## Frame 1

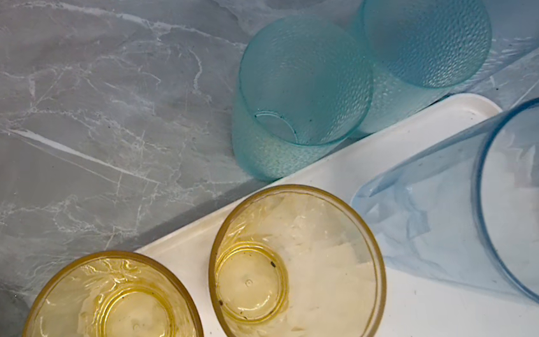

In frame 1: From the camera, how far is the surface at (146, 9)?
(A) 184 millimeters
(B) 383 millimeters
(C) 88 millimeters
B
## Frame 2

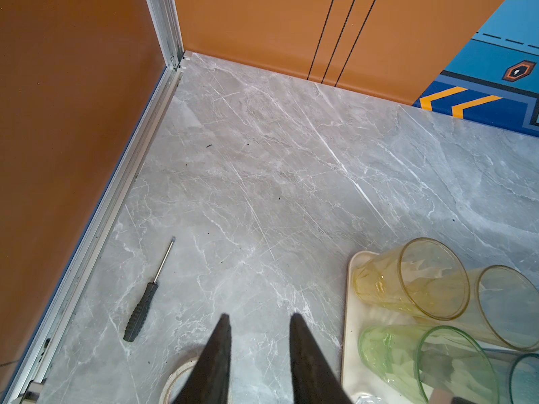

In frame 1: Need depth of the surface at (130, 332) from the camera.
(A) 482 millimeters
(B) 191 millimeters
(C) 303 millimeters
C
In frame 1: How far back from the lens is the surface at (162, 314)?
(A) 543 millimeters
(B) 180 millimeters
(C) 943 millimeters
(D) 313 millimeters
D
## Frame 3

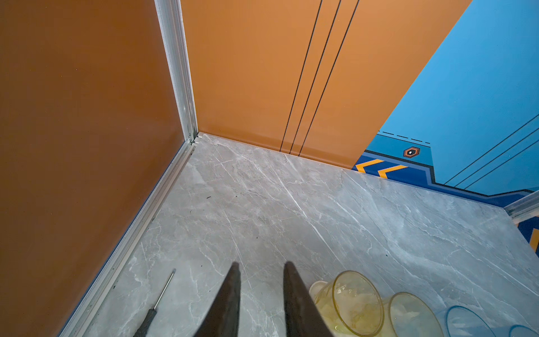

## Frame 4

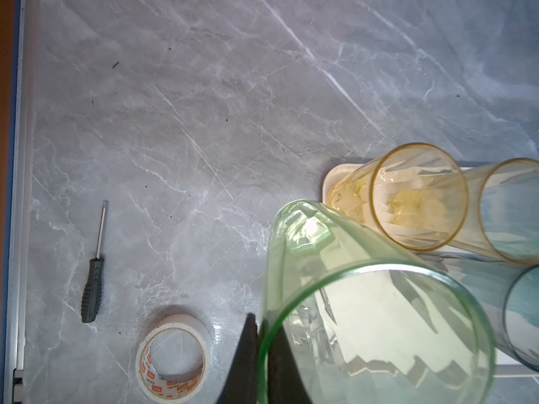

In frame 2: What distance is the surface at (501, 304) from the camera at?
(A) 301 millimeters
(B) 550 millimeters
A
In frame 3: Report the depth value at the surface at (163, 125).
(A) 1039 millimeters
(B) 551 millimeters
B
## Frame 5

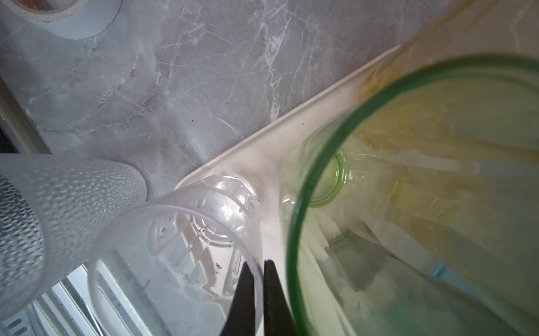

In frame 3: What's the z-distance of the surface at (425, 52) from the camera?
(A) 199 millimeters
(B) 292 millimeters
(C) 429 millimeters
C
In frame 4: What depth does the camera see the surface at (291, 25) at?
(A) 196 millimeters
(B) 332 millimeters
B
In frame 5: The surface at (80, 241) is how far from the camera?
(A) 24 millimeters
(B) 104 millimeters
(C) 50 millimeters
B
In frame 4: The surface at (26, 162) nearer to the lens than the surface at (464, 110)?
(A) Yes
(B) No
A
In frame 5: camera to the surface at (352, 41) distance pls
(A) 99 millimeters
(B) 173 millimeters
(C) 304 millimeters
B
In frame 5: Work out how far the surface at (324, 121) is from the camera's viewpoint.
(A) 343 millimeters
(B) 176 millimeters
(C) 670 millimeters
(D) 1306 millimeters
B
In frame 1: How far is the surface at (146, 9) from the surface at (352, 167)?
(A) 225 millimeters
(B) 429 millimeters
A
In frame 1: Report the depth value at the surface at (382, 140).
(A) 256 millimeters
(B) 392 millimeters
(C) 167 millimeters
B
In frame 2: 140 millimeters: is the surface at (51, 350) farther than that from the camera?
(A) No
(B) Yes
B
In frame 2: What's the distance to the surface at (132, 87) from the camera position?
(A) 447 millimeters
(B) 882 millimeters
A
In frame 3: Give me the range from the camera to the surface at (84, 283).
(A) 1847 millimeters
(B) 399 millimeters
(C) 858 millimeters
B
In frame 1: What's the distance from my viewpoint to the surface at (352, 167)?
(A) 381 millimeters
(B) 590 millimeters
A
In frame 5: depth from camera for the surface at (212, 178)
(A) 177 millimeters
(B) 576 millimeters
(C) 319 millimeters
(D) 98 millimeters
A
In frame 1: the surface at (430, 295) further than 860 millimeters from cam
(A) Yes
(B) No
B
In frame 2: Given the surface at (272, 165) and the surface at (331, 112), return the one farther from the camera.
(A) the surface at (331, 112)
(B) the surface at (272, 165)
A
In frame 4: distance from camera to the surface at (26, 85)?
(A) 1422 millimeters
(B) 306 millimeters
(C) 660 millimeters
B
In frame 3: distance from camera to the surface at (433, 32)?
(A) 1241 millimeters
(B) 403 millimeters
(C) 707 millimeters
B
